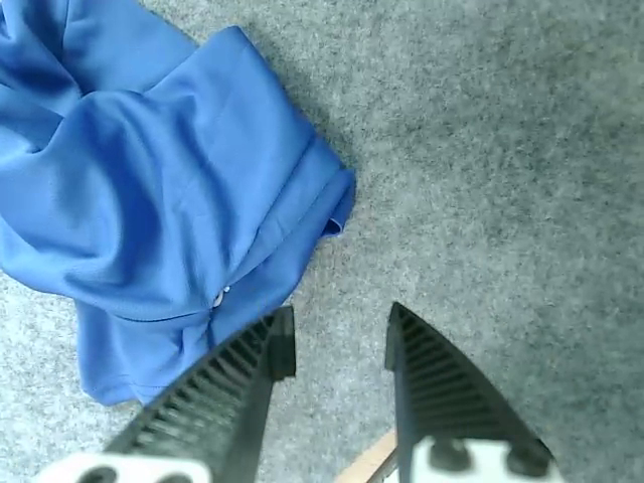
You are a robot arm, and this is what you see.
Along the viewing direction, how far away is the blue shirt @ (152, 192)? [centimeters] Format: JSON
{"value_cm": 20.5}
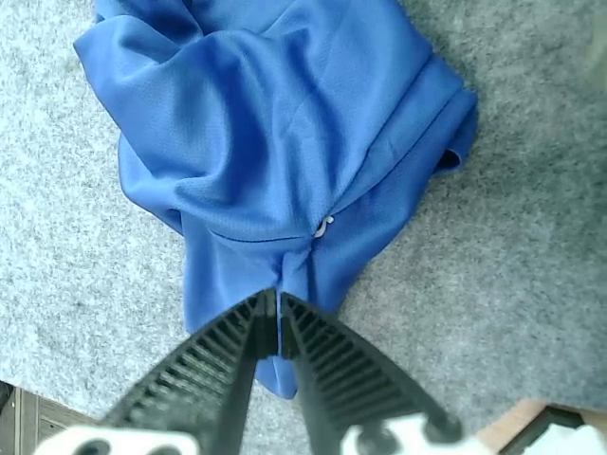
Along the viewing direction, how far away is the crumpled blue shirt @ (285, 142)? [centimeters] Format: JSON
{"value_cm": 18.4}
